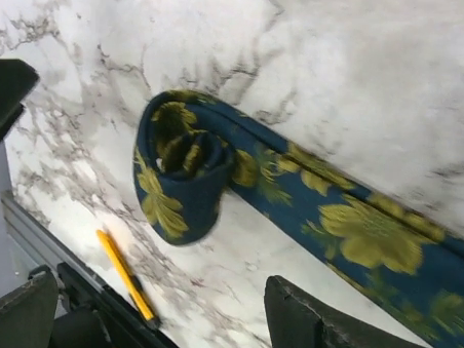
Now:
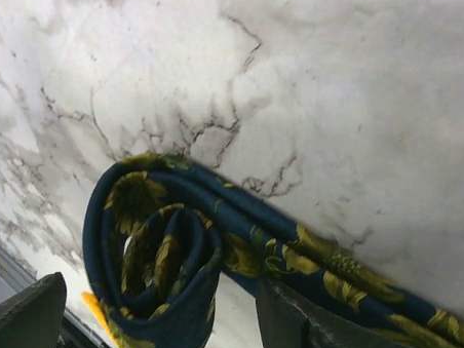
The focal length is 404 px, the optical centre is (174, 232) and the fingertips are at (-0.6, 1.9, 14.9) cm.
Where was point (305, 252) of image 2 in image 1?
[293, 160]
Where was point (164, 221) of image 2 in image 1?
[193, 138]
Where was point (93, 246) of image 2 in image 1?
[143, 141]
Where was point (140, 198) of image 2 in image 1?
[175, 124]
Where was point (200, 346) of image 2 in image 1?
[207, 228]
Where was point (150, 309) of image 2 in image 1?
[181, 178]
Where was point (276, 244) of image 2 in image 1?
[273, 154]
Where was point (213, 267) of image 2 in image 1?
[226, 168]
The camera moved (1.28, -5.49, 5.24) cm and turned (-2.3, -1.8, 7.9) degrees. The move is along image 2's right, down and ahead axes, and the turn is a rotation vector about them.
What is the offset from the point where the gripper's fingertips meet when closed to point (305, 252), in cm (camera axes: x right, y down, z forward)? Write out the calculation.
In image 1: (293, 160)
Lens distortion: small
Corrected for the turn = (293, 160) rotated by (2.3, 1.8, -7.9) degrees = (296, 126)
Disparity in y = 126 - 252 = -126 px
Pixels from centre = 126 - 232 = -106 px
Depth = (focal length * move down - pixels from centre * move ahead) / disparity = (404 * (-5.49) - (-106) * 5.24) / (-126) = (-2217.96 - (-555.44)) / (-126) = -1662.52 / (-126) = 13.2 cm
Right of the camera = (x - centre x) * depth / focal length = (305 - 174) * 13.2 / 404 = 4.3 cm
Down from the camera = (y - centre y) * depth / focal length = (252 - 232) * 13.2 / 404 = 0.7 cm
Offset = (right, down, depth) - fingertips = (4.3, 0.7, 13.2) - (-0.6, 1.9, 14.9) = (4.9, -1.2, -1.7) cm
Is that point where the fingertips would close? no
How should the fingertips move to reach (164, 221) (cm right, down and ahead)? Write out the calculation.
In image 1: (193, 138)
Lens distortion: small
Corrected for the turn = (193, 138) rotated by (2.3, 1.8, -7.9) degrees = (192, 118)
Disparity in y = 118 - 221 = -103 px
Pixels from centre = 118 - 232 = -114 px
Depth = (focal length * move down - pixels from centre * move ahead) / disparity = (404 * (-5.49) - (-114) * 5.24) / (-103) = (-2217.96 - (-597.36)) / (-103) = -1620.6 / (-103) = 15.7 cm
Right of the camera = (x - centre x) * depth / focal length = (164 - 174) * 15.7 / 404 = -0.4 cm
Down from the camera = (y - centre y) * depth / focal length = (221 - 232) * 15.7 / 404 = -0.4 cm
Offset = (right, down, depth) - fingertips = (-0.4, -0.4, 15.7) - (-0.6, 1.9, 14.9) = (0.2, -2.3, 0.8) cm
Is that point where the fingertips would close? no
